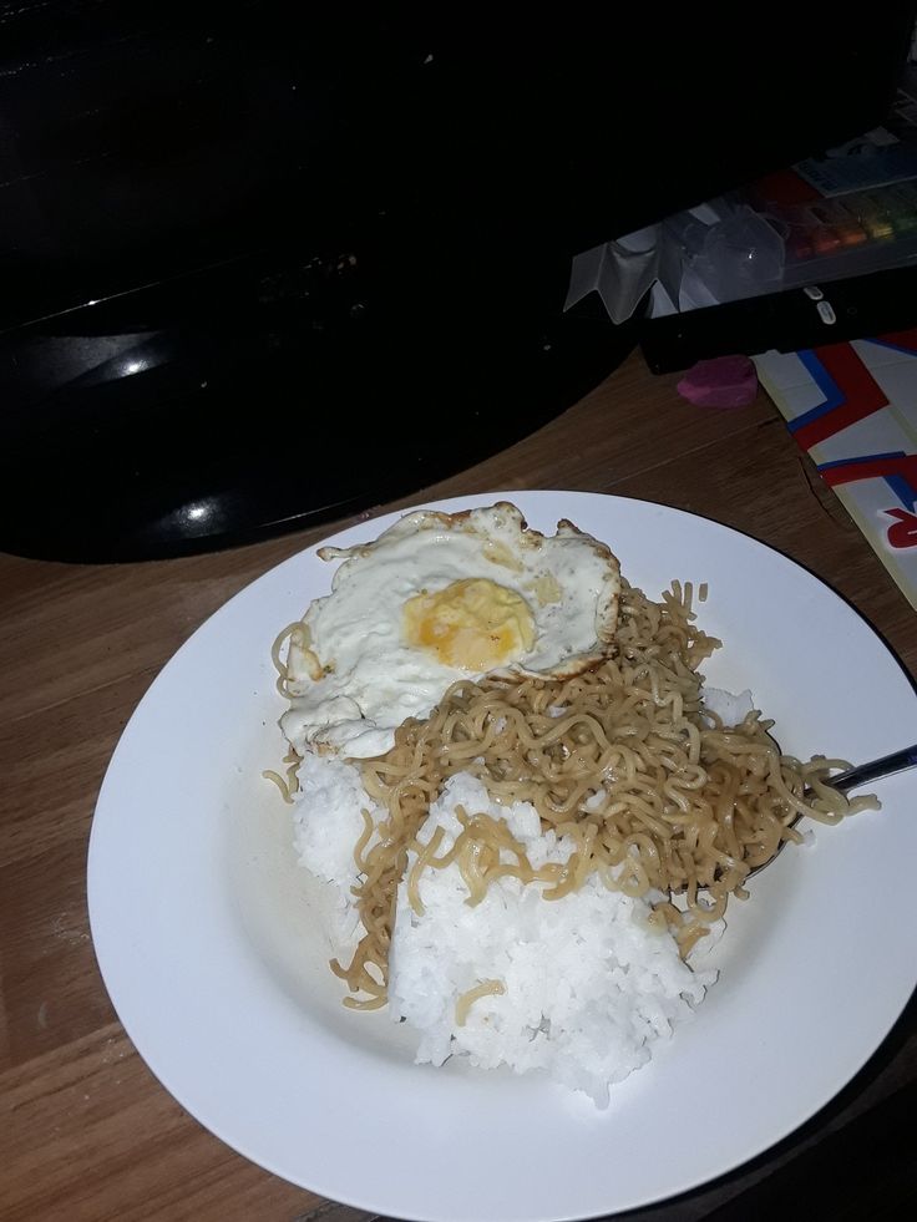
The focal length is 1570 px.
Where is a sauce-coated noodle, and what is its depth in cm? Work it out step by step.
Position in the image: (591, 785)
Edges: (363, 837), (841, 762)
Size in the image = √((841 - 363)² + (837 - 762)²) = 484 px
Actual size ≈ 13.3 cm
Distance from the camera = focal length · actual size / size in the image = 1570 · 13.3 / 484 = 43.1 cm
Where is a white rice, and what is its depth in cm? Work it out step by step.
Position in the image: (512, 943)
Edges: (299, 805), (658, 1040)
Size in the image = √((658 - 299)² + (1040 - 805)²) = 429 px
Actual size ≈ 11.1 cm
Distance from the camera = focal length · actual size / size in the image = 1570 · 11.1 / 429 = 40.6 cm
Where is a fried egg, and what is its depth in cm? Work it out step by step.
Position in the image: (442, 622)
Edges: (288, 686), (609, 552)
Size in the image = √((609 - 288)² + (686 - 552)²) = 348 px
Actual size ≈ 10.3 cm
Distance from the camera = focal length · actual size / size in the image = 1570 · 10.3 / 348 = 46.5 cm
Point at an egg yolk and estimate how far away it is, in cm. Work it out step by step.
Position in the image: (471, 624)
Edges: (404, 619), (533, 629)
Size in the image = √((533 - 404)² + (629 - 619)²) = 129 px
Actual size ≈ 3.8 cm
Distance from the camera = focal length · actual size / size in the image = 1570 · 3.8 / 129 = 46.2 cm
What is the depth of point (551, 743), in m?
0.438
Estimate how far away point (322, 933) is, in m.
0.428
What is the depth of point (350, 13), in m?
0.409
